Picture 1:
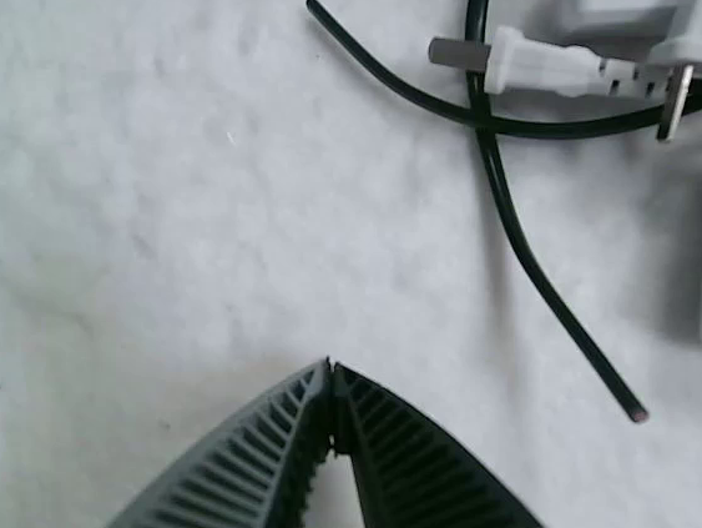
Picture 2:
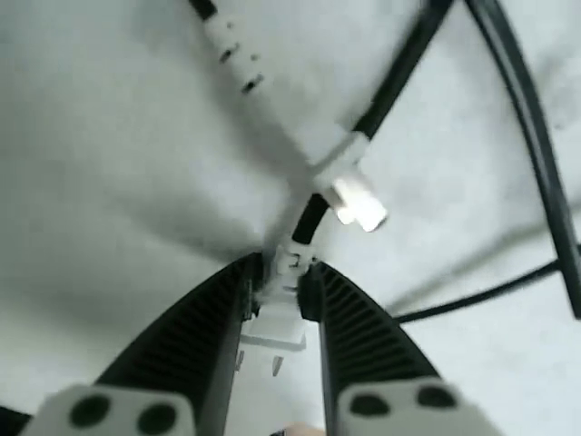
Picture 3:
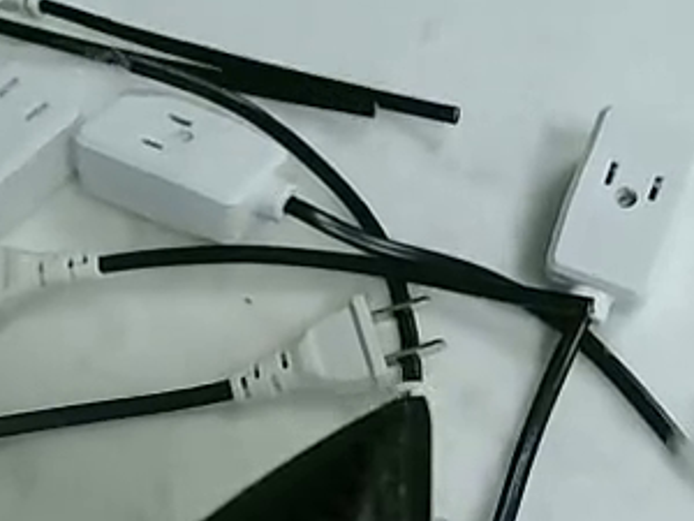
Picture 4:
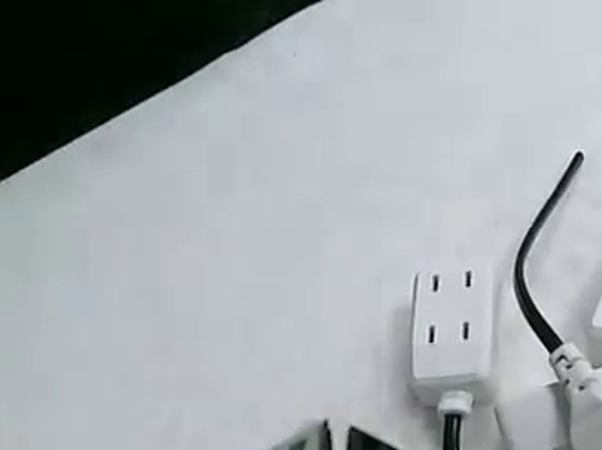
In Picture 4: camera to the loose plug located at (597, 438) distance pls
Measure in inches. The photo places the loose plug located at (597, 438) at a depth of 8.5 inches.
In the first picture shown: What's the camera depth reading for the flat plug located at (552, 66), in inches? From the look of it, the flat plug located at (552, 66) is 4.9 inches from the camera.
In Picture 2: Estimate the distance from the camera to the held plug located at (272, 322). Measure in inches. Looking through the camera, the held plug located at (272, 322) is about 5.0 inches away.
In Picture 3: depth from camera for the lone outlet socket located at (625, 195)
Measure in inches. The lone outlet socket located at (625, 195) has a depth from the camera of 10.4 inches.
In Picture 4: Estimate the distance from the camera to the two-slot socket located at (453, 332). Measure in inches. Relative to the camera, the two-slot socket located at (453, 332) sits at a depth of 10.6 inches.
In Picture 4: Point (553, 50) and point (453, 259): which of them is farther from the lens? Of point (553, 50) and point (453, 259), the camera is farther from point (553, 50).
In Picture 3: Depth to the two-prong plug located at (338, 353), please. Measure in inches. The two-prong plug located at (338, 353) appears at a camera distance of 10.3 inches.
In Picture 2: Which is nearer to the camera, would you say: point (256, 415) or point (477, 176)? Comparing point (256, 415) with point (477, 176), the nearer to the camera is point (477, 176).
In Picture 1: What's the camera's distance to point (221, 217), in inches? The z-distance from the camera to point (221, 217) is 6.1 inches.
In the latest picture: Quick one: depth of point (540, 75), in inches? From the look of it, point (540, 75) is 14.6 inches from the camera.
